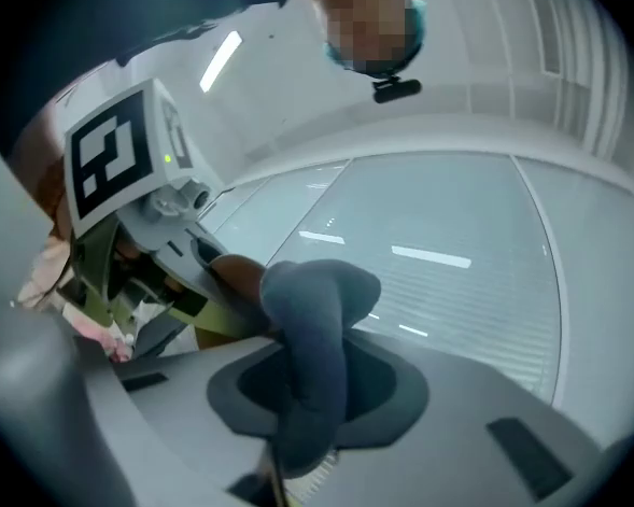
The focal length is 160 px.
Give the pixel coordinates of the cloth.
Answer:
(310, 346)

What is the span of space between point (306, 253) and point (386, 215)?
368 millimetres

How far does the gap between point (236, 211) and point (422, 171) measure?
1548 mm

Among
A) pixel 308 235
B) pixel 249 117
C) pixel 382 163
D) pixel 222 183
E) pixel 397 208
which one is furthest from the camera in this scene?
pixel 222 183

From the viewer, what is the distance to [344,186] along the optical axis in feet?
2.864

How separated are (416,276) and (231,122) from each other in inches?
145.72

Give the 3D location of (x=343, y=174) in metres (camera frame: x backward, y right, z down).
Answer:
(-0.970, 0.172, -0.505)

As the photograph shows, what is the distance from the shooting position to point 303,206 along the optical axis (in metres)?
0.937

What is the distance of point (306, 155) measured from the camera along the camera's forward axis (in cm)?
159.6

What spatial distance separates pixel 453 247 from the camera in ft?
1.350

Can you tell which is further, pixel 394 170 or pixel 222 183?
pixel 222 183

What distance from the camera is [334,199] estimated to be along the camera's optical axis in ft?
2.765

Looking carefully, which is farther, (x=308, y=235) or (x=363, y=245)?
(x=308, y=235)

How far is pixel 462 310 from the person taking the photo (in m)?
0.315

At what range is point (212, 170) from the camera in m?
2.561

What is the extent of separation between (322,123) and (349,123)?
1.247ft

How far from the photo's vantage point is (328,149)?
1.409 metres

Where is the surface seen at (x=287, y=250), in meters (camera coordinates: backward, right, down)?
(-0.749, -0.136, -0.015)
